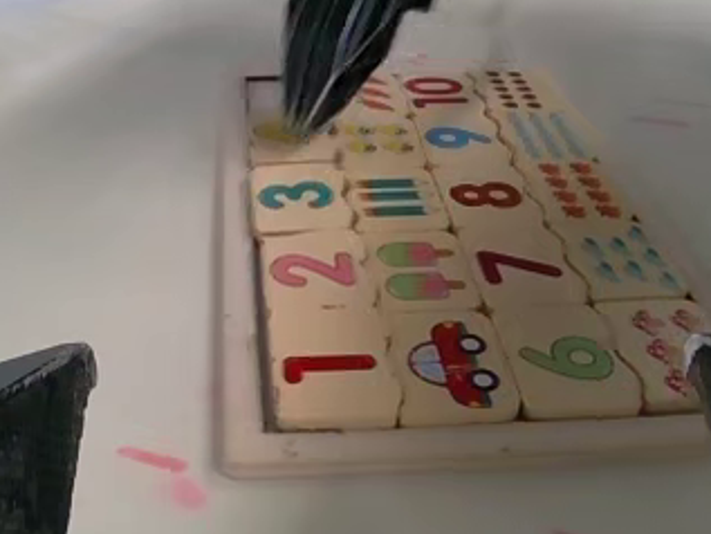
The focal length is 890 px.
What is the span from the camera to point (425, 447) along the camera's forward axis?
0.188 m

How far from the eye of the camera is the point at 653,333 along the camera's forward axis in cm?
22.2

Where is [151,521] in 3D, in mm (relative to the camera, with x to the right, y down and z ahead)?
(-39, 49, 169)

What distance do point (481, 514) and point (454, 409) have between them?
26mm

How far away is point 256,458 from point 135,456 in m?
0.025

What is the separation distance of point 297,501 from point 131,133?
6.45 inches

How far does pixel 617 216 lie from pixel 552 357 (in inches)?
2.85

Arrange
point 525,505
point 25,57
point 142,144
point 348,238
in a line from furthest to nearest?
point 25,57 → point 142,144 → point 348,238 → point 525,505

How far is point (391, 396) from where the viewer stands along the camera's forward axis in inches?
7.72

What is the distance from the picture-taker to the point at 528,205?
0.874 feet

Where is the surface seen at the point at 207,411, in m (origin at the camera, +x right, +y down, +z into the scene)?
(-0.033, 0.032, 0.194)

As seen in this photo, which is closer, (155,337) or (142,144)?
(155,337)

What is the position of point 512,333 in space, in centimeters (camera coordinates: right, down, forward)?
(3.8, 1.6, 21.7)

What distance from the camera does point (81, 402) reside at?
9.5cm

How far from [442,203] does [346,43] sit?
0.187 ft

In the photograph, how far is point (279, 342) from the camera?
0.207 meters

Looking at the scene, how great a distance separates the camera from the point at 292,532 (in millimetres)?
170

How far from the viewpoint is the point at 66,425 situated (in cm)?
9.0

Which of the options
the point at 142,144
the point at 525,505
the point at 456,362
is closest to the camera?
the point at 525,505

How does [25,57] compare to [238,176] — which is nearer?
[238,176]

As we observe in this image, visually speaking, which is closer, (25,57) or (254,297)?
(254,297)

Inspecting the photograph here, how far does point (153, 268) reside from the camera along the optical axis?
0.235 metres

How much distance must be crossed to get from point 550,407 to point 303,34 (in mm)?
141
